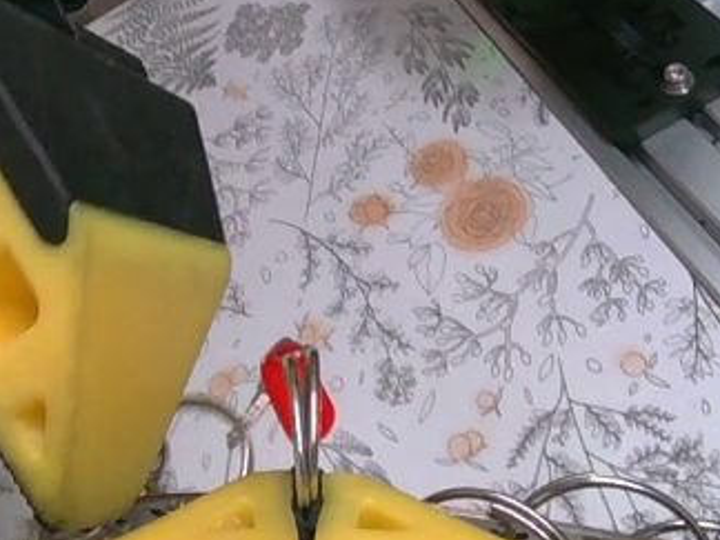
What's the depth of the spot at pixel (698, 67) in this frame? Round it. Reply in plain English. Estimated at 0.37 m.
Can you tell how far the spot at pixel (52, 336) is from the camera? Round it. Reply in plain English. I'd estimate 0.10 m.
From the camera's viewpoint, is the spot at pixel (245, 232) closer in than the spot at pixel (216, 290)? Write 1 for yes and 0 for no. 0
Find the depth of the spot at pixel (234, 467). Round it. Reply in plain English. 0.36 m from the camera.
